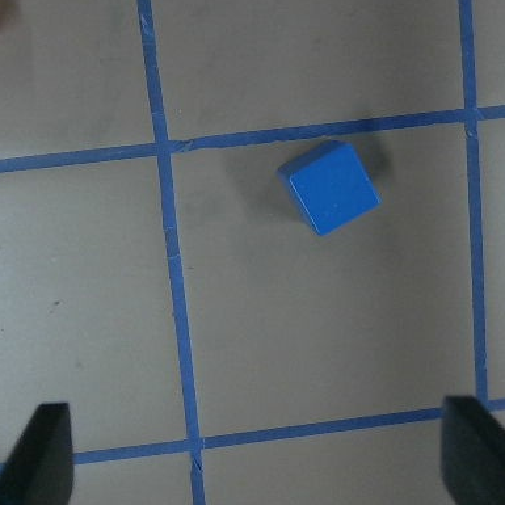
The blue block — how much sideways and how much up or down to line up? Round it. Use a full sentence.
In its own frame, the gripper should go toward the blue block by 7 centimetres right and 3 centimetres up.
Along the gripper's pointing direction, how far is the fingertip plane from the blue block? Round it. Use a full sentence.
Along the tool axis, the blue block sits beyond the tool tip by 26 centimetres.
